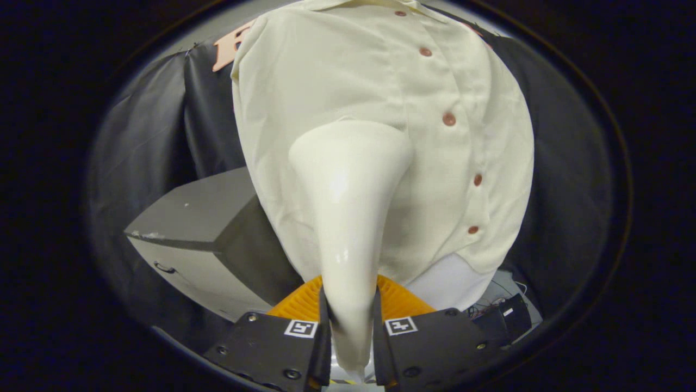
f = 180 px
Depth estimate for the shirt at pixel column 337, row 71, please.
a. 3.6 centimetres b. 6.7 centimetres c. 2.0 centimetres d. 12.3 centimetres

d

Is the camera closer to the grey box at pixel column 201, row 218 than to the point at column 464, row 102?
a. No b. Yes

a

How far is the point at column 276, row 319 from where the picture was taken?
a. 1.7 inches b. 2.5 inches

b

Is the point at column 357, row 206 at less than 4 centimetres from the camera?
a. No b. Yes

a

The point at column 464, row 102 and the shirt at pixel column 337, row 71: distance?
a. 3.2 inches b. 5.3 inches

b

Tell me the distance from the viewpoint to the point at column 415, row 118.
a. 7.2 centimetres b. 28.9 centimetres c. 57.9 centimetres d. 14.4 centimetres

d

